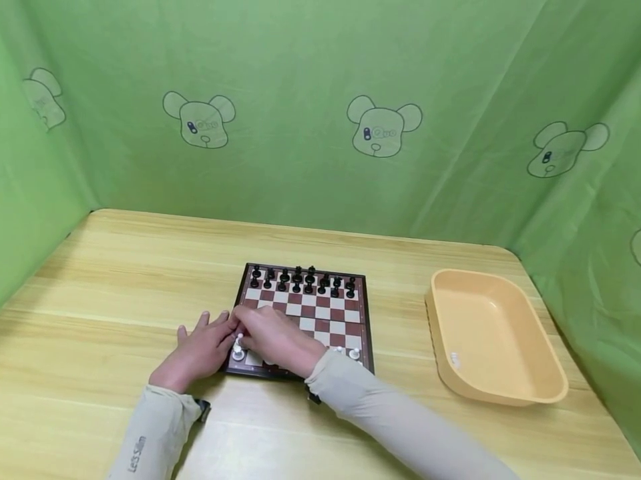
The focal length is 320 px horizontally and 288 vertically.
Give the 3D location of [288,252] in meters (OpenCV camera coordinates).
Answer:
(-0.071, 0.031, 0.700)

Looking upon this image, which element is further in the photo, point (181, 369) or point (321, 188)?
point (321, 188)

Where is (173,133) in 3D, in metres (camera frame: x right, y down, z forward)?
(-0.272, -0.220, 0.568)

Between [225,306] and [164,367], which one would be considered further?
[225,306]

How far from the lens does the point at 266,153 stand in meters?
0.617

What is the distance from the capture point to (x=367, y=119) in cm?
56.7

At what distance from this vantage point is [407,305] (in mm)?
641

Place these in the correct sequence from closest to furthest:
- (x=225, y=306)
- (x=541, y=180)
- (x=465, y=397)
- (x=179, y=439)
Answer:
(x=179, y=439) → (x=465, y=397) → (x=225, y=306) → (x=541, y=180)

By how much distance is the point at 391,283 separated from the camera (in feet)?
2.234

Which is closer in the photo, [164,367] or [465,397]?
[164,367]

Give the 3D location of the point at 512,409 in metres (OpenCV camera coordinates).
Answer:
(0.282, 0.279, 0.518)

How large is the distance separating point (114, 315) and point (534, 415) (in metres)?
0.685

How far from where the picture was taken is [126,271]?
599mm

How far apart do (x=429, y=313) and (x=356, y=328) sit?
15.1cm

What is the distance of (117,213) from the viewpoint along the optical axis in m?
0.729

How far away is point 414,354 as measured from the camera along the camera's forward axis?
1.838 ft

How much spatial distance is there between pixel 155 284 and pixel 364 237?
1.539 feet

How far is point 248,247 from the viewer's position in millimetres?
693

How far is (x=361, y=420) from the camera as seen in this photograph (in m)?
0.380

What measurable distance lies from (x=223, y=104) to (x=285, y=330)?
420 mm

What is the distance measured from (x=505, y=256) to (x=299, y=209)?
47.8 cm

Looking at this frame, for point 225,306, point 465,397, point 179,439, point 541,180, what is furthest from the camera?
point 541,180

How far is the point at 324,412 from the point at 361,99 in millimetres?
540
